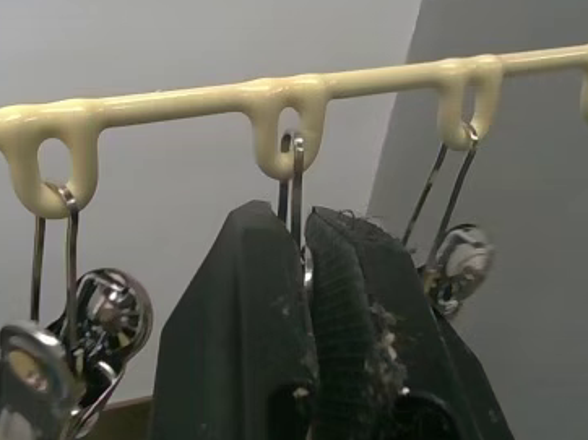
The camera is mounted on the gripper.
depth from camera for the surface at (220, 349)
[cm] Just the number.

6.7

whether the surface at (208, 268) is farther from the viewer than the surface at (311, 86)

No.

Which is farther away in this picture, the surface at (372, 129) or the surface at (207, 317)?

surface at (372, 129)

What depth would a depth sensor at the camera report for the surface at (242, 284) (cm)? Just the number.

7.4

The surface at (207, 317) from the surface at (208, 268), distance (cm)? Just the number.

1.2

What's the depth of the surface at (418, 395) in this frame (cm)? Just the number.

6.5

